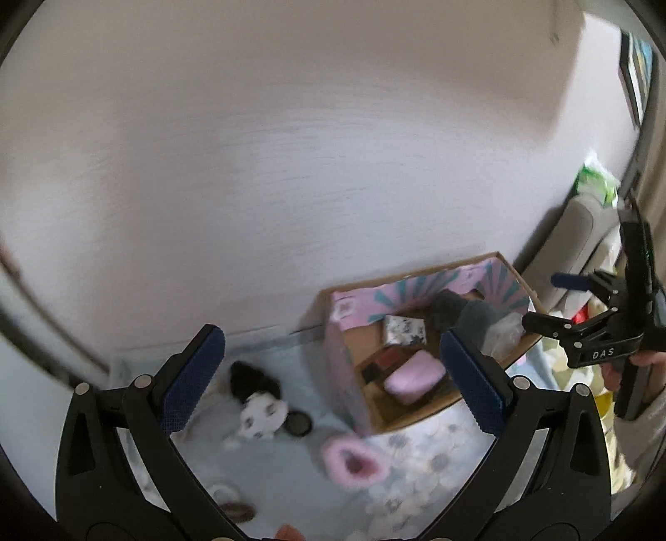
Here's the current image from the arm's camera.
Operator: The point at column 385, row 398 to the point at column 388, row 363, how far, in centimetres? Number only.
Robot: 4.6
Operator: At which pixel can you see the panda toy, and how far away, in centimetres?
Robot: column 260, row 412, 21.6 centimeters
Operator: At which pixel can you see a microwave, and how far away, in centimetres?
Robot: Not in the image.
